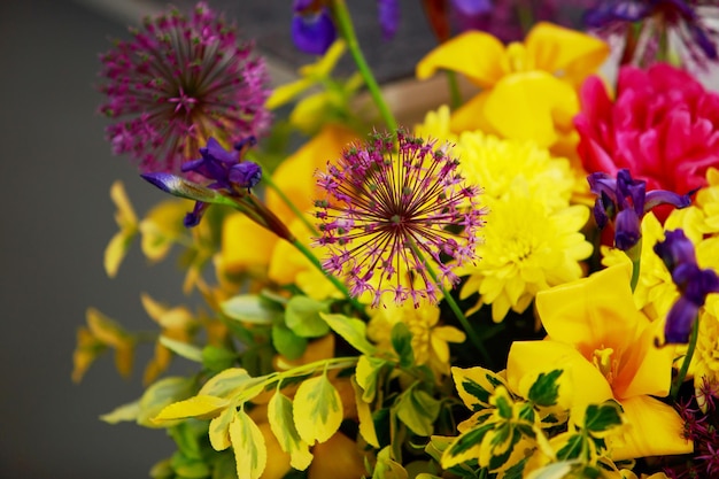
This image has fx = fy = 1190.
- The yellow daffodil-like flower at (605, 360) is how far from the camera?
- 21.9 in.
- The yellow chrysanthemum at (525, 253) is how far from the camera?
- 23.8 in.
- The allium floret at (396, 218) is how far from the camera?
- 21.8 in.
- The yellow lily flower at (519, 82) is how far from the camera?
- 28.1 in.
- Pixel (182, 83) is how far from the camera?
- 25.5 in.
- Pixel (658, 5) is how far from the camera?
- 29.1 in.
